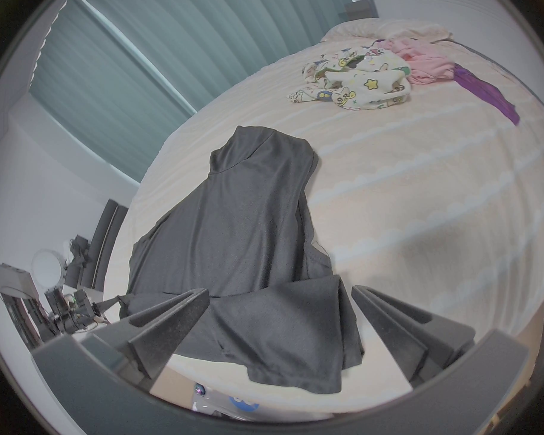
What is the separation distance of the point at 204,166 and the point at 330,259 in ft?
1.30

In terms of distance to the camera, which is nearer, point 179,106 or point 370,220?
point 370,220

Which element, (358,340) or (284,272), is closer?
(358,340)

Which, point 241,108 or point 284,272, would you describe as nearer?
point 284,272

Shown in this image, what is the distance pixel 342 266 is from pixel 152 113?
2.04 meters

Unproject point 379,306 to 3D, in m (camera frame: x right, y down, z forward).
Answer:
(0.053, 0.045, 0.061)

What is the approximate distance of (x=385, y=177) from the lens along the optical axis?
159 mm

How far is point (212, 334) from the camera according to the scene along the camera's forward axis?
16.3 centimetres

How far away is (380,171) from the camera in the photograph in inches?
6.46

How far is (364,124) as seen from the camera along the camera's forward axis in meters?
0.20

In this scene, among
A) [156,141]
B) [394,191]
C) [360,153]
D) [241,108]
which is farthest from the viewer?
[156,141]

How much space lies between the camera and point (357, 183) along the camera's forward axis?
0.571 feet

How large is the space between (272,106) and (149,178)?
2.820ft

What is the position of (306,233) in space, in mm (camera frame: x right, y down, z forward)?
(39, 18, 172)

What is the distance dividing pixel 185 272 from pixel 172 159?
0.64m

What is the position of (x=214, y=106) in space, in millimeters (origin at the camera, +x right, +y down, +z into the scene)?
(-371, -698, 810)

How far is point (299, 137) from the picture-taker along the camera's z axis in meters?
0.26

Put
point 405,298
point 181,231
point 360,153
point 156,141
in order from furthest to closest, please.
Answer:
point 156,141 > point 181,231 > point 360,153 > point 405,298

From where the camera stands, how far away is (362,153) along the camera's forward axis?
18.5 cm

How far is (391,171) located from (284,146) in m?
0.17

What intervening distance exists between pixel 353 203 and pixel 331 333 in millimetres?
138

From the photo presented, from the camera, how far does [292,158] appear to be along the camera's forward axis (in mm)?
233

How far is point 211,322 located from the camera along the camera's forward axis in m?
0.17
